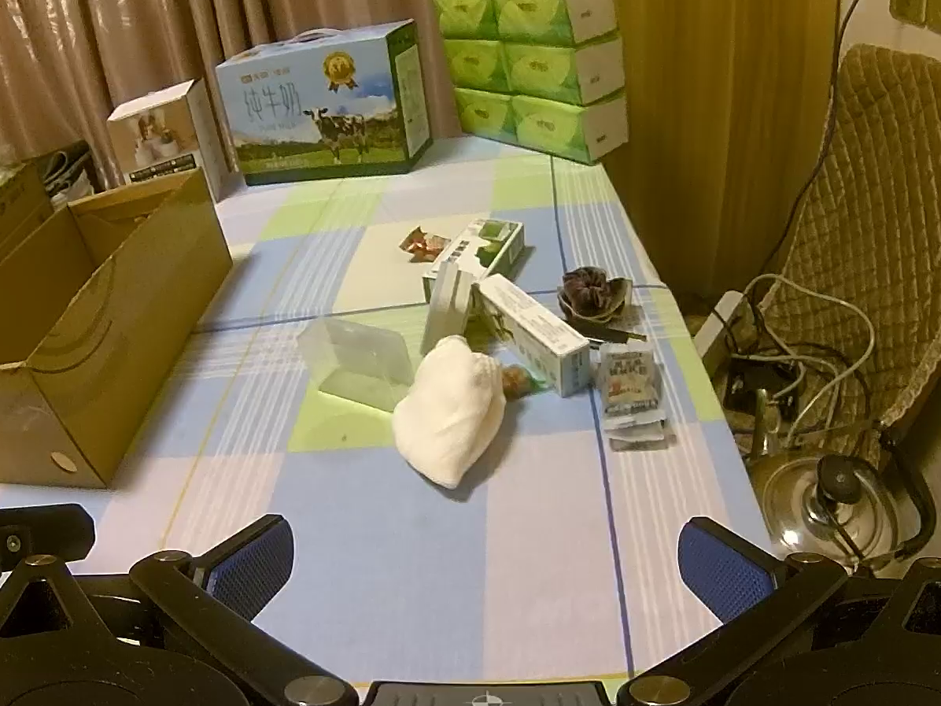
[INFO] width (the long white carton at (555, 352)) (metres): 0.041
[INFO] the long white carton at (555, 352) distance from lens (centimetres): 40.9
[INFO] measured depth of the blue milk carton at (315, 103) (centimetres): 71.0
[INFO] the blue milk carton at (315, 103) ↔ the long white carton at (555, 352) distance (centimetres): 54.1
